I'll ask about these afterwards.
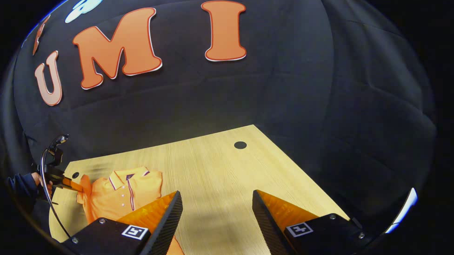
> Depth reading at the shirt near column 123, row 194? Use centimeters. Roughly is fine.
37
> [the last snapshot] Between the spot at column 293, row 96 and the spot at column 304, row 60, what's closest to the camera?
spot at column 304, row 60
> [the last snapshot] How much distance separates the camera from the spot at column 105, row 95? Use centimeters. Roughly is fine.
45
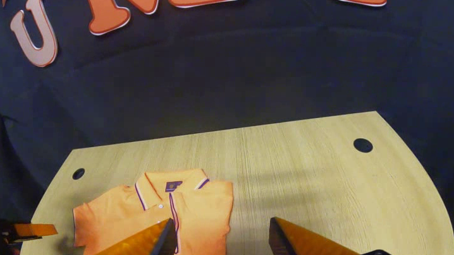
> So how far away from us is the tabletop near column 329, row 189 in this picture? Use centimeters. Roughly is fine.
35
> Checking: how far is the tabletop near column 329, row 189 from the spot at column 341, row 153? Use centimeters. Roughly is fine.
13
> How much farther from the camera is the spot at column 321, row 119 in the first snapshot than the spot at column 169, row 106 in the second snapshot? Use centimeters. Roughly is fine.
9
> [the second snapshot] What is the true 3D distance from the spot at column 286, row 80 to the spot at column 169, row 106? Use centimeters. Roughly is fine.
31
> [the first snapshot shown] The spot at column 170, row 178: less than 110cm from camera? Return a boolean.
true
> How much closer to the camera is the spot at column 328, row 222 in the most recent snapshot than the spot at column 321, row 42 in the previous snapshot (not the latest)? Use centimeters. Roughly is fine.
16
